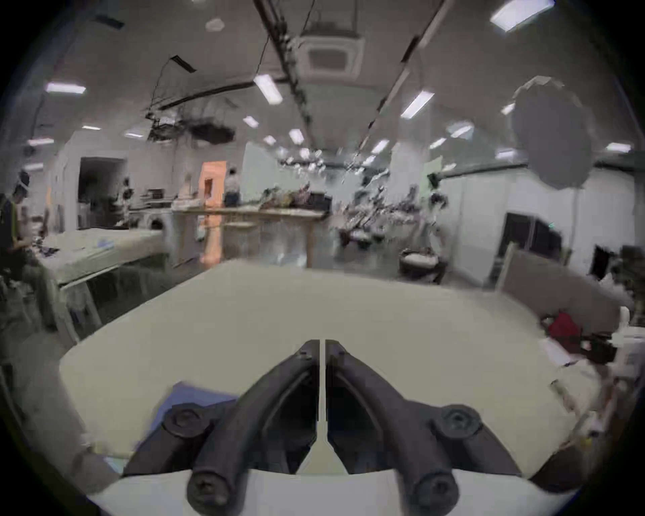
Q: distance from camera to the point at (410,255)?
A: 2.55 m.
Q: How distant is the point at (486,272) from the point at (414,163)?
A: 4.31 m.
Q: So how far away from us is the point at (433,165) in this picture?
A: 3.10 m.
Q: depth from camera for the point at (364,92)
A: 4.63 m.
Q: is the camera less than 5 m away from the point at (486,272)
Reply YES or NO.
A: YES.
